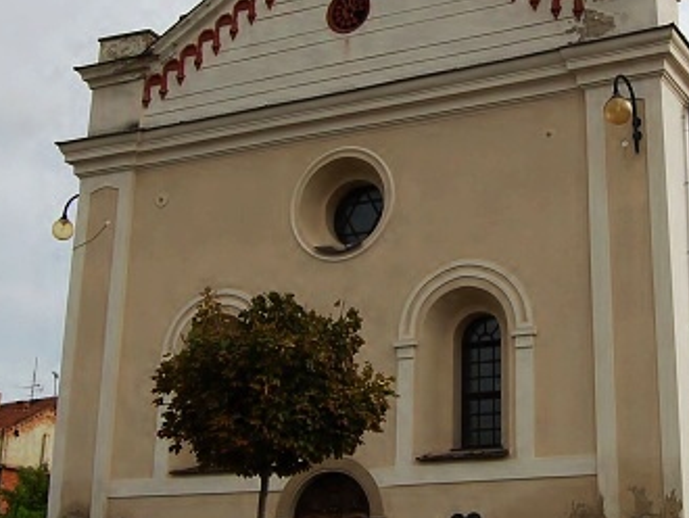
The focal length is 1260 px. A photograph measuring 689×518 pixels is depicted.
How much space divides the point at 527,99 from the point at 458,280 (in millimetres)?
2911

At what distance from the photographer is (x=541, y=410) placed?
17418mm

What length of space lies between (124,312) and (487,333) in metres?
6.51

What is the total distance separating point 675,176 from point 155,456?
936cm

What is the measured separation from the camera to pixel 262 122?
831 inches

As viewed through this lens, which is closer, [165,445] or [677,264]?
[677,264]

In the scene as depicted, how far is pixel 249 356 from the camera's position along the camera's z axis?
15.0 metres

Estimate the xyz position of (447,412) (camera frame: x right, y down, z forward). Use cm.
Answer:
(153, 226, 1861)

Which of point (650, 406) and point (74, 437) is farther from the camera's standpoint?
point (74, 437)

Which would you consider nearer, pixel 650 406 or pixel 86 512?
pixel 650 406

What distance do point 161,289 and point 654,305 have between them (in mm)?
8672

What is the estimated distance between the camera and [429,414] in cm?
1847

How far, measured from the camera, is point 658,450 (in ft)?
53.5

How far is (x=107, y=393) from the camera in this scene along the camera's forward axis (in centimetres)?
2136

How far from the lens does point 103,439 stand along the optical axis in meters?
21.1

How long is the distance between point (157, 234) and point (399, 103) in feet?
16.6

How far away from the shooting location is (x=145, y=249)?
2201 centimetres

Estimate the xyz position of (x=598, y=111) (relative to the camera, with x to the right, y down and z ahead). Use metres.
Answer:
(3.66, -2.12, 17.95)

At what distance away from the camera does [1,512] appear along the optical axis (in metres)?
47.3

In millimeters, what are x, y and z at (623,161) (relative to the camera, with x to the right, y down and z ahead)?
(3940, -1372, 17592)

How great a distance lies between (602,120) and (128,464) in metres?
9.47
